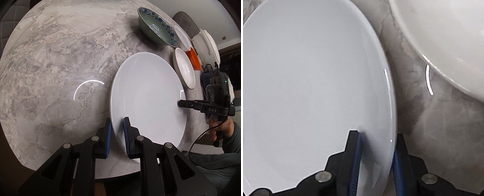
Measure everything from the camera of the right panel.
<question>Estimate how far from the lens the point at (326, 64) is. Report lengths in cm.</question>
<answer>Approximately 14.5 centimeters.</answer>
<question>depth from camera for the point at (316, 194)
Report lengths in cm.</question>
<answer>7.1 centimeters or so.</answer>
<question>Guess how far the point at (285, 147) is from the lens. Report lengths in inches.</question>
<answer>Its depth is about 7.1 inches.</answer>
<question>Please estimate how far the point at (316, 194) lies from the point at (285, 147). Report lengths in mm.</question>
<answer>I get 122 millimeters.</answer>
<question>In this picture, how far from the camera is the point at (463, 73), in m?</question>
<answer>About 0.096 meters.</answer>
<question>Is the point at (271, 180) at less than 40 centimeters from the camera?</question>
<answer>yes</answer>
